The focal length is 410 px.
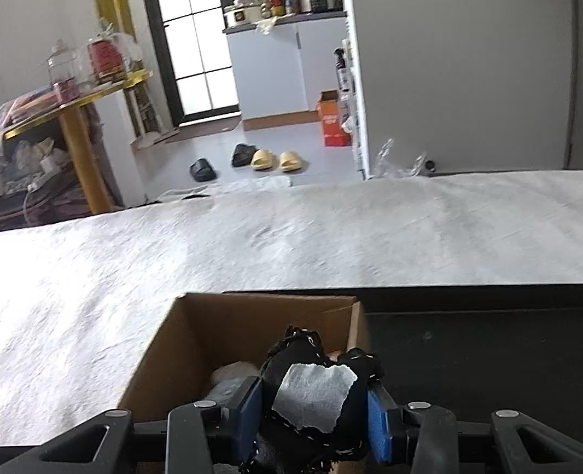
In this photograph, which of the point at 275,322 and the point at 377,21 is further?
the point at 377,21

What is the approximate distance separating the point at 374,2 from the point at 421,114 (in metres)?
0.453

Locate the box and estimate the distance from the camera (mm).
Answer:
(259, 316), 304 mm

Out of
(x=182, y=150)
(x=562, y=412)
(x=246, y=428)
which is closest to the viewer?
(x=246, y=428)

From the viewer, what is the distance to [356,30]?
1.305m

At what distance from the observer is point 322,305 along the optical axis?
0.942ft

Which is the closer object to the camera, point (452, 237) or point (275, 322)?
point (275, 322)

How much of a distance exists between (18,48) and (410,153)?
5.485 feet

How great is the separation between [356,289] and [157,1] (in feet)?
10.268

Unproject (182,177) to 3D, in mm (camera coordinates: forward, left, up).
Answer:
(2133, 586, 330)

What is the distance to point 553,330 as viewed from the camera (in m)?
0.318

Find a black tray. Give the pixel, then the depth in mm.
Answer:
(493, 342), 325 mm

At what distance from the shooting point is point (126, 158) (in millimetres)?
1752

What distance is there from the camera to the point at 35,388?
0.384m

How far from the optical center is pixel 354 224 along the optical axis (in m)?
0.570

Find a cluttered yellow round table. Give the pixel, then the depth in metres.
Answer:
(79, 102), 0.844 metres

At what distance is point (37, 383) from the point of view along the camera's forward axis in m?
0.391

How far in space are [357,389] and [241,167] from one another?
2.002 m

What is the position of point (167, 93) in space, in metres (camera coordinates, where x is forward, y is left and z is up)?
(2.976, 0.973, 1.145)

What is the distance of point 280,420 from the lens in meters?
0.115
